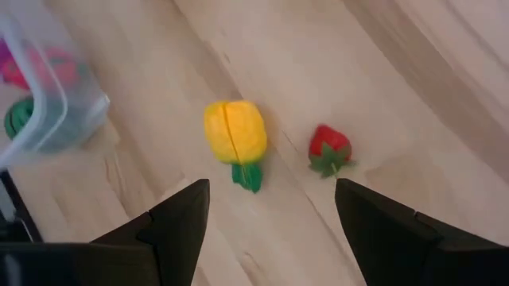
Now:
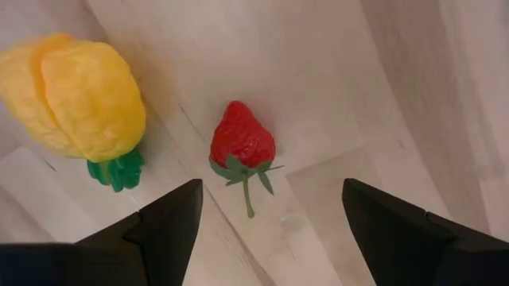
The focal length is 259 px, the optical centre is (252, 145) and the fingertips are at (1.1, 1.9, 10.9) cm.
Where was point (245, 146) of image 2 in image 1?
[331, 139]
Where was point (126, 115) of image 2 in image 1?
[259, 134]
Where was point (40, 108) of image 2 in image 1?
[224, 127]
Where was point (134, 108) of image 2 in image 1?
[262, 131]
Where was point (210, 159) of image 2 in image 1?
[310, 154]
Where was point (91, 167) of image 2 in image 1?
[235, 171]
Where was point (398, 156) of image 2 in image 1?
[448, 148]
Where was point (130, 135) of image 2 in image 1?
[260, 145]
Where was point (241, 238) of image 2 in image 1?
[335, 237]
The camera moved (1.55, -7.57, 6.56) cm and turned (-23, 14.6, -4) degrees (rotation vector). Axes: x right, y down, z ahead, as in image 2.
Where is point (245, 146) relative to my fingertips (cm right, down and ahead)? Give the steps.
Match in image 1: (331, 139)
Lens distortion: small
Without the rotation = (331, 139) rotated by (23, -14.6, 4) degrees = (270, 34)
Shift in y = 34 - 146 = -112 px
Pixels from centre = 34 - 145 = -111 px
Depth = (focal length * move down - pixels from centre * move ahead) / shift = (259 * (-7.57) - (-111) * 6.56) / (-112) = (-1960.63 - (-728.16)) / (-112) = -1232.47 / (-112) = 11.0 cm
Right of the camera = (x - centre x) * depth / focal length = (245 - 252) * 11.0 / 259 = -0.3 cm
Down from the camera = (y - centre y) * depth / focal length = (146 - 145) * 11.0 / 259 = 0.0 cm
Offset = (right, down, depth) - fingertips = (-0.3, 0.0, 11.0) - (1.1, 1.9, 10.9) = (-1.4, -1.9, 0.1) cm
Between the fingers? maybe
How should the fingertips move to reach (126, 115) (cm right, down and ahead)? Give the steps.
Match in image 1: (259, 134)
Lens distortion: small
Without the rotation = (259, 134) rotated by (23, -14.6, 4) degrees = (193, 17)
Shift in y = 17 - 115 = -98 px
Pixels from centre = 17 - 145 = -128 px
Depth = (focal length * move down - pixels from centre * move ahead) / shift = (259 * (-7.57) - (-128) * 6.56) / (-98) = (-1960.63 - (-839.68)) / (-98) = -1120.95 / (-98) = 11.4 cm
Right of the camera = (x - centre x) * depth / focal length = (126 - 252) * 11.4 / 259 = -5.5 cm
Down from the camera = (y - centre y) * depth / focal length = (115 - 145) * 11.4 / 259 = -1.3 cm
Offset = (right, down, depth) - fingertips = (-5.5, -1.3, 11.4) - (1.1, 1.9, 10.9) = (-6.6, -3.2, 0.5) cm
Between the fingers? no
